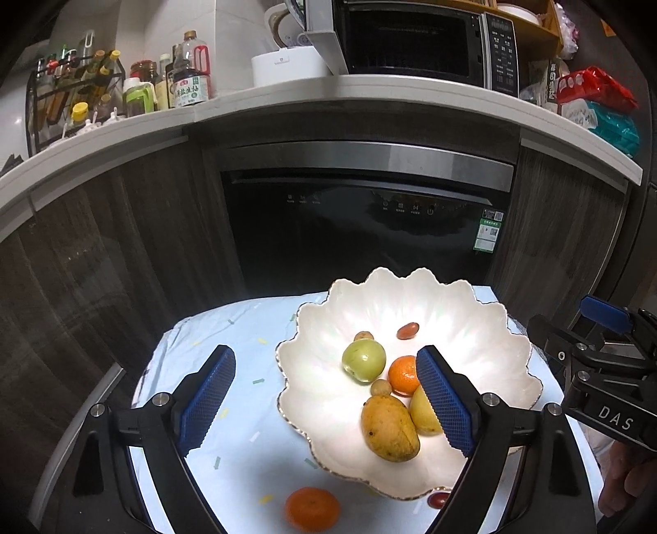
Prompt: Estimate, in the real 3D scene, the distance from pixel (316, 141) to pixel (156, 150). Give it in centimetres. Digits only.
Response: 30.9

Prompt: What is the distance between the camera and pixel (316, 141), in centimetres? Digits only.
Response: 40.0

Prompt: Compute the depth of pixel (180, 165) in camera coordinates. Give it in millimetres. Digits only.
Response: 426

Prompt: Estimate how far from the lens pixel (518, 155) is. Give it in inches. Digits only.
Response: 11.5

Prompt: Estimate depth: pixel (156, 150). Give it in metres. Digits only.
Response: 0.354

